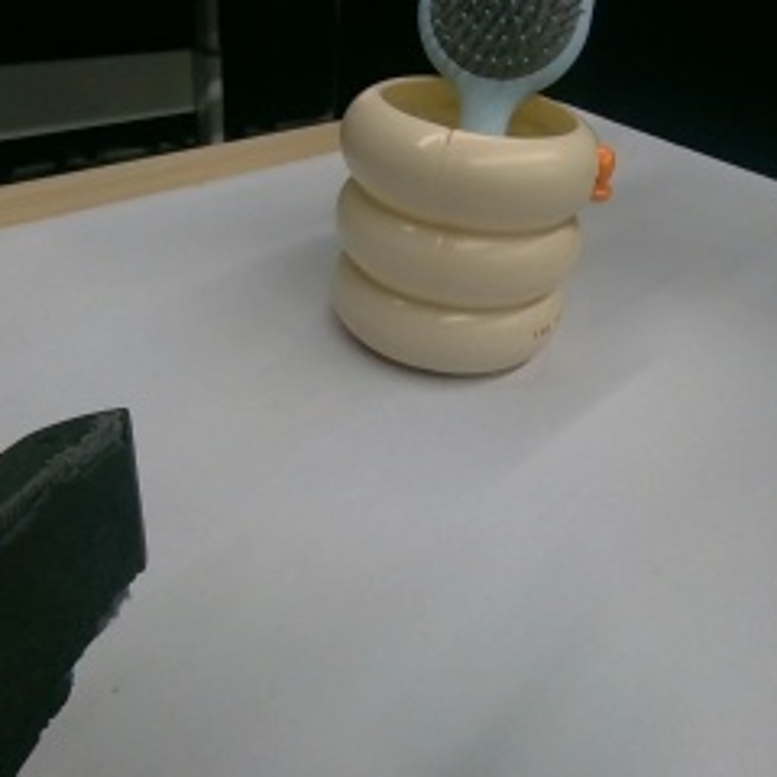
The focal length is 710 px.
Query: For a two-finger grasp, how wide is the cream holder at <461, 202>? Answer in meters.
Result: My estimate is 0.098m.
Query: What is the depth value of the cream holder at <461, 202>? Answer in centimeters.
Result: Close to 24.7cm.
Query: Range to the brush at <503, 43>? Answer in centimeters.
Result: Estimated at 27.2cm.
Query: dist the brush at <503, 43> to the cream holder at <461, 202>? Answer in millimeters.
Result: ~75mm
